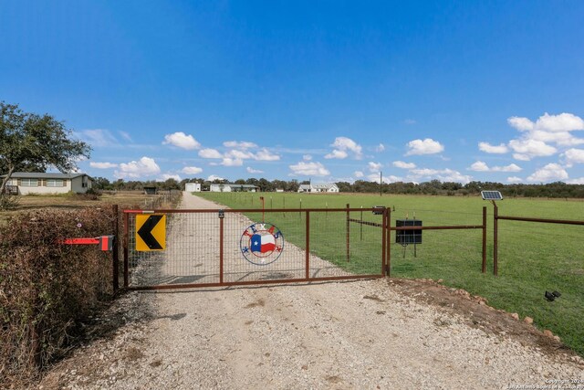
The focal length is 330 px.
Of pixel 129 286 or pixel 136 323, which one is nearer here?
pixel 136 323

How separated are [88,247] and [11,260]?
5.11 ft

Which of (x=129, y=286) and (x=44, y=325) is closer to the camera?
(x=44, y=325)

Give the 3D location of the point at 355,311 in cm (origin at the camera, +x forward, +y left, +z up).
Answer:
(528, -101, -187)

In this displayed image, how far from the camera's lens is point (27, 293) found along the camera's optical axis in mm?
3248

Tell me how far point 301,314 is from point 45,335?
324 cm

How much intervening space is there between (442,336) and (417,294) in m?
1.70

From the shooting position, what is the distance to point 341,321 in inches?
193

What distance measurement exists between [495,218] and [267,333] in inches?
239

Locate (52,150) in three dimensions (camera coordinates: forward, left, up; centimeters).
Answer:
(2753, 1999, 373)

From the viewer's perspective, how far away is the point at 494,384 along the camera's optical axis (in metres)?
3.31

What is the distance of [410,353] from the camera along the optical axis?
155 inches

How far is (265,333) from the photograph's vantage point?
444 cm

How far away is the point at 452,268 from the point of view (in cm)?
848

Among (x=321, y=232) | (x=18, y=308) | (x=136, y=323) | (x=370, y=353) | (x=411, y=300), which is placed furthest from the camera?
(x=321, y=232)

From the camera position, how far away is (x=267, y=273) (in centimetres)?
782

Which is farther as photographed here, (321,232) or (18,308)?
(321,232)

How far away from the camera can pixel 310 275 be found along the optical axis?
7.62 meters

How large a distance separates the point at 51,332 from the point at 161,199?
34192 mm

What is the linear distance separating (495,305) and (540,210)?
37439 millimetres

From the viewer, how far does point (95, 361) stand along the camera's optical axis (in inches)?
143

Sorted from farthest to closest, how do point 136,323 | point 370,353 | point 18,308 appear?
point 136,323
point 370,353
point 18,308

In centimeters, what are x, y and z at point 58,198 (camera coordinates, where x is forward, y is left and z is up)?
(4697, 3319, -52)
